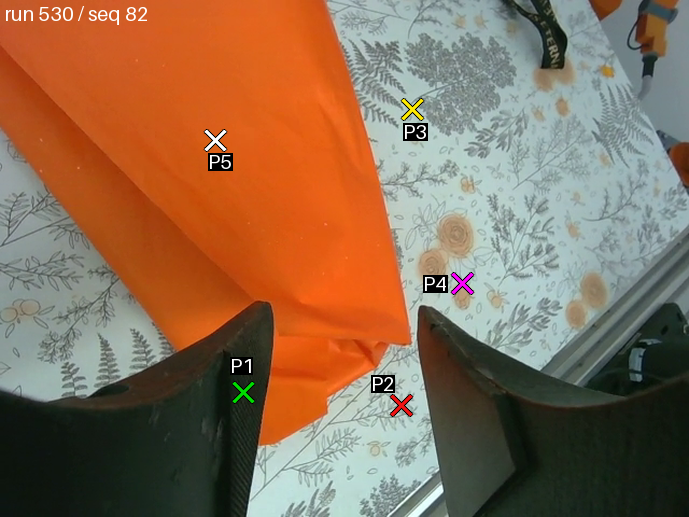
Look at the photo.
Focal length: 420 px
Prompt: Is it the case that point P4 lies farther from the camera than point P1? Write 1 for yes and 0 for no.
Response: 1

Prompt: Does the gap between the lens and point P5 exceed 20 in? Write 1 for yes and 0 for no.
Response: 0

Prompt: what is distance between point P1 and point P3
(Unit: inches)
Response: 13.3 in

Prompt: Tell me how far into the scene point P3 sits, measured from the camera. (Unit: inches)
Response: 15.2 in

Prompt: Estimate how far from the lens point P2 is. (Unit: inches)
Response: 12.8 in

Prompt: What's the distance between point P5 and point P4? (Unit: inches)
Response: 9.3 in

